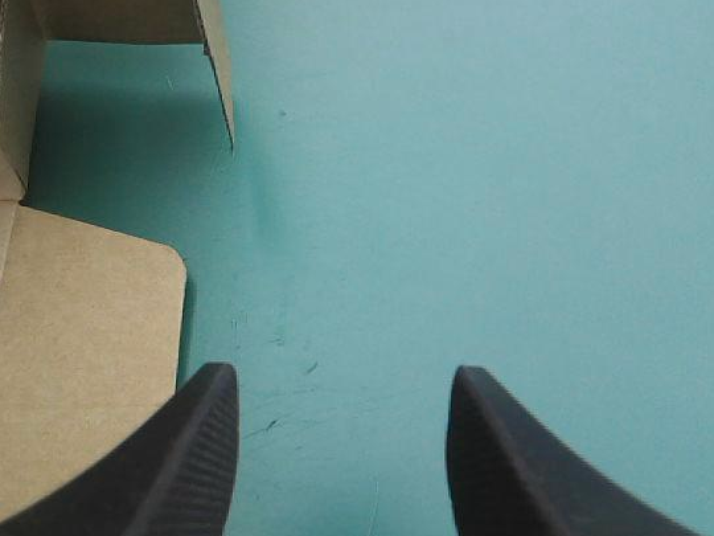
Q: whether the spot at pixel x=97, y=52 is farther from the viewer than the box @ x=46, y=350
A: yep
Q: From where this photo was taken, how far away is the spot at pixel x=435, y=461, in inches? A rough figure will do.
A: It's about 12 in away.
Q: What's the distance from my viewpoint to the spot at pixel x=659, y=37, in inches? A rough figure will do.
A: Its depth is about 16 in.
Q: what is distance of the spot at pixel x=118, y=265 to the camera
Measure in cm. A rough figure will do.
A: The spot at pixel x=118, y=265 sits about 34 cm away.
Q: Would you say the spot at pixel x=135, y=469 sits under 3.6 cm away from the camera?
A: nope
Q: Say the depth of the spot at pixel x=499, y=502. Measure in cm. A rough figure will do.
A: It's roughly 9 cm from the lens.
